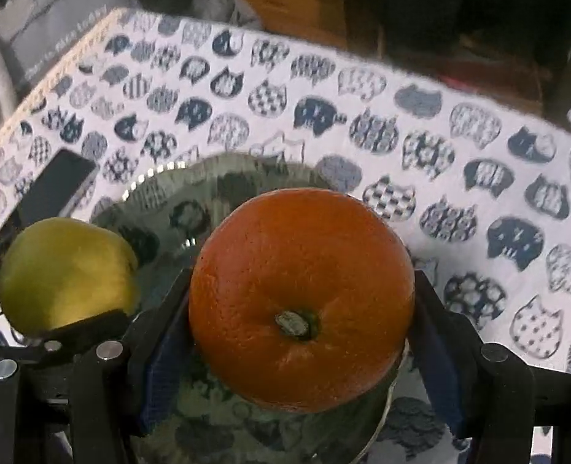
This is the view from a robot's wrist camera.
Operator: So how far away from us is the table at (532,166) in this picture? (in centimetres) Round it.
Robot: About 23 centimetres
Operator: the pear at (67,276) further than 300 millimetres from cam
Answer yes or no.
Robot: No
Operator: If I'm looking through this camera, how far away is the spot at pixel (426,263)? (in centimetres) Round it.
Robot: About 24 centimetres
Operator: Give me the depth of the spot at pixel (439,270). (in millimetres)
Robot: About 233 millimetres
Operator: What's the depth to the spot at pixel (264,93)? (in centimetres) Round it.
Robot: About 34 centimetres
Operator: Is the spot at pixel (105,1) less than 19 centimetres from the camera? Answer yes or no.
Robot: No
